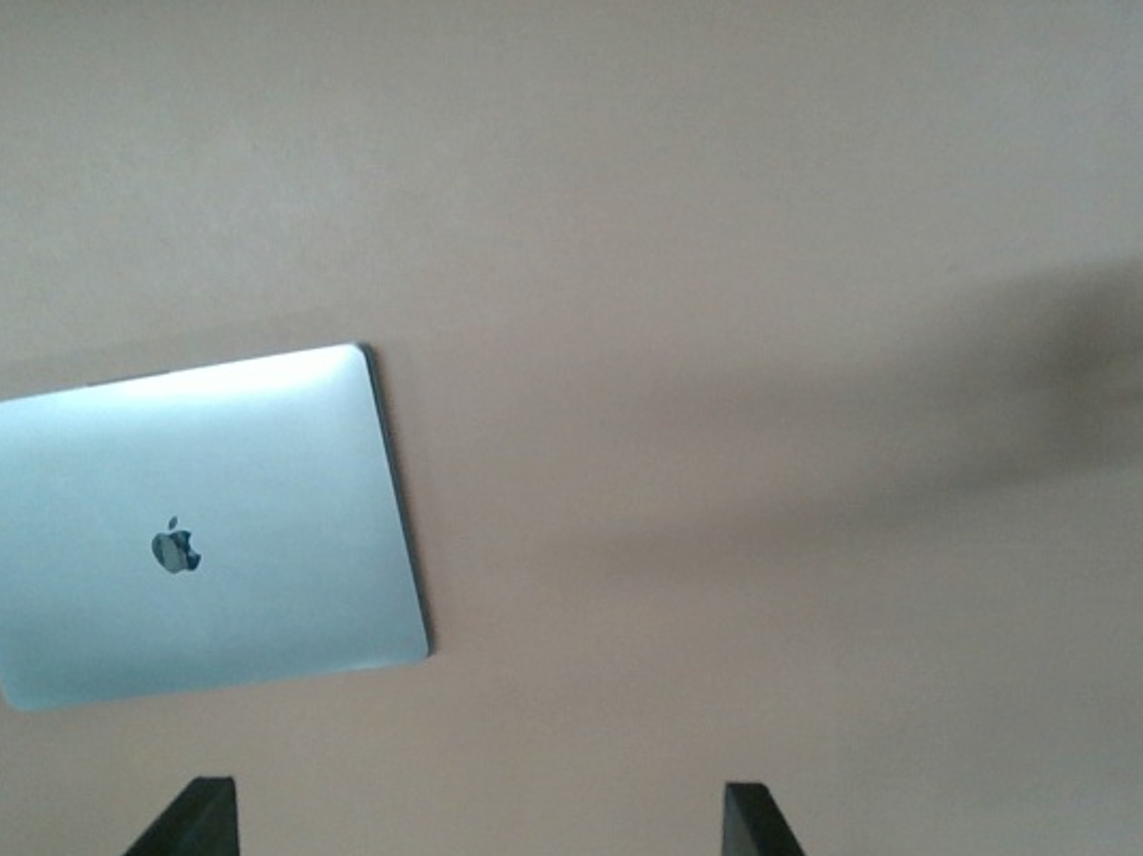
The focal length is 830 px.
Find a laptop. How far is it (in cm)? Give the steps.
Pixel: (178, 529)
Edge pixels: (139, 379), (190, 688)
Span in pixels = √((190 − 139)² + (688 − 379)²) = 313 px
Actual span ≈ 21.0 cm
Distance = focal length × actual span / span in pixels = 830 × 21.0 / 313 = 55.7 cm
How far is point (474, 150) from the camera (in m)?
0.48
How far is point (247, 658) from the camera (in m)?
0.56
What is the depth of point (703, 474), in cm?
52.1
